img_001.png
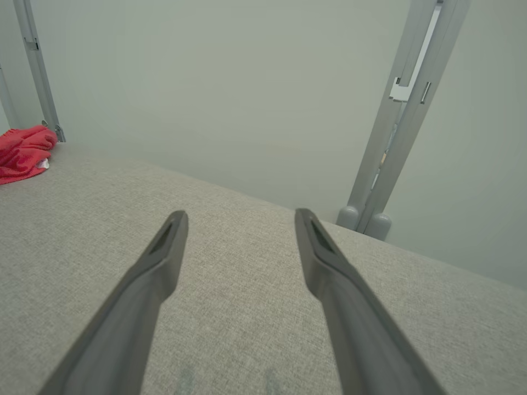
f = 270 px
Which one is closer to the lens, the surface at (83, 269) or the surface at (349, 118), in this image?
the surface at (83, 269)

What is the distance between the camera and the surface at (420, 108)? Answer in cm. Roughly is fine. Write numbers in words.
forty-eight centimetres

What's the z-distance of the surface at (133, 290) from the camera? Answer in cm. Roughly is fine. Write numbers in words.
seven centimetres

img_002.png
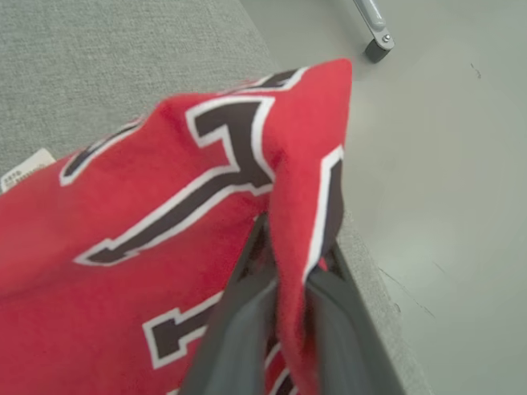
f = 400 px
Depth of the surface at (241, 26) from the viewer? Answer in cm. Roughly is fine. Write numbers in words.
twenty-seven centimetres

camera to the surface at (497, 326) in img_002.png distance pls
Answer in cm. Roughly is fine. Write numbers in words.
seventy-two centimetres

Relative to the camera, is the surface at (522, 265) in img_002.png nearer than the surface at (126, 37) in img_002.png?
no

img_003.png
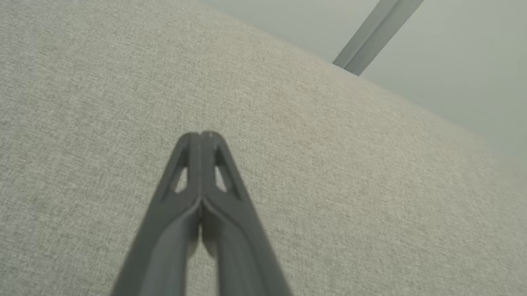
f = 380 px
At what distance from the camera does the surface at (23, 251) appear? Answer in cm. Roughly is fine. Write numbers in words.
fifteen centimetres

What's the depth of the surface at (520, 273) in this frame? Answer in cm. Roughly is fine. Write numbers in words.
thirty-three centimetres

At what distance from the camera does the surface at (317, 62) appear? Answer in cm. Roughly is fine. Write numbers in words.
forty-six centimetres

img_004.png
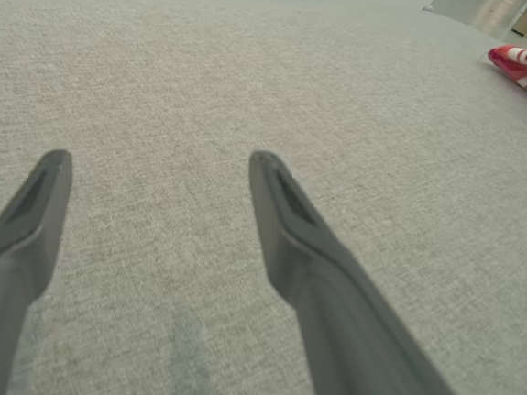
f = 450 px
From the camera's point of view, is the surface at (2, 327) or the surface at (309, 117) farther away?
the surface at (309, 117)

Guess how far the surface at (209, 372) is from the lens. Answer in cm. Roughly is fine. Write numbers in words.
thirteen centimetres

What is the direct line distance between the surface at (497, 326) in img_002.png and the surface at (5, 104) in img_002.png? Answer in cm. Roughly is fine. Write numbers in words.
eighty-three centimetres

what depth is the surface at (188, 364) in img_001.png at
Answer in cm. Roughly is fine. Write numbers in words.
sixteen centimetres

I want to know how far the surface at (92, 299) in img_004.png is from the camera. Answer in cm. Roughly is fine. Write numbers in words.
thirteen centimetres

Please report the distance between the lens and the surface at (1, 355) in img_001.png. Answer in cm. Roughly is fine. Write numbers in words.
fourteen centimetres

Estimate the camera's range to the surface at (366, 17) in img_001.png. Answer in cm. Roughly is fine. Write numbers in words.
forty-four centimetres

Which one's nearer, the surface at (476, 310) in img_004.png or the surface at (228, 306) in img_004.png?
the surface at (228, 306) in img_004.png

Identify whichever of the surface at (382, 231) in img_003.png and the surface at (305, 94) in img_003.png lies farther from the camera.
the surface at (305, 94) in img_003.png

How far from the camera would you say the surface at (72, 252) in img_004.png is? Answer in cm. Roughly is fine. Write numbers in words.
thirteen centimetres

